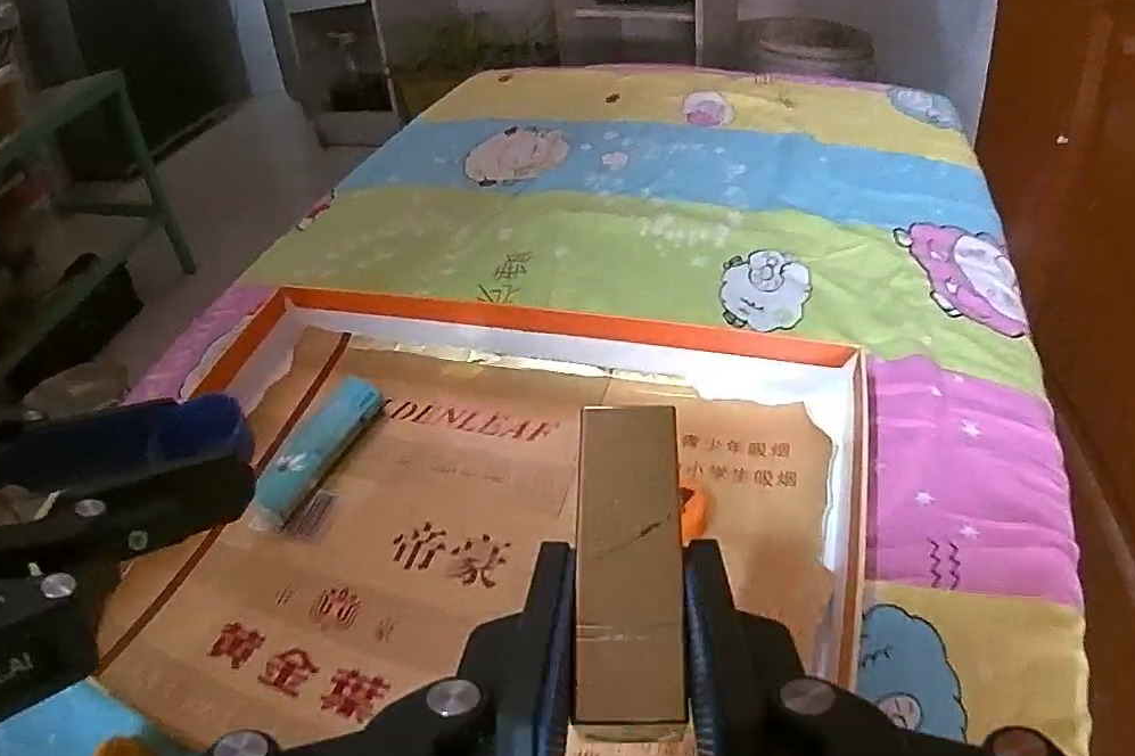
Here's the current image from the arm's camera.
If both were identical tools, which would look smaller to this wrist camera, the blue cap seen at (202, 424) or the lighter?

the lighter

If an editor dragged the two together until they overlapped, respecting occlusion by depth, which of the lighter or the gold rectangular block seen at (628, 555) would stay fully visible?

the gold rectangular block

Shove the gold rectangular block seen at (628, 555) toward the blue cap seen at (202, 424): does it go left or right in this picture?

left

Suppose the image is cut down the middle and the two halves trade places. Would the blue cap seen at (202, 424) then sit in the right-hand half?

yes

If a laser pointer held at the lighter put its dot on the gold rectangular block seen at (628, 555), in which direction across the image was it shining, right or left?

right

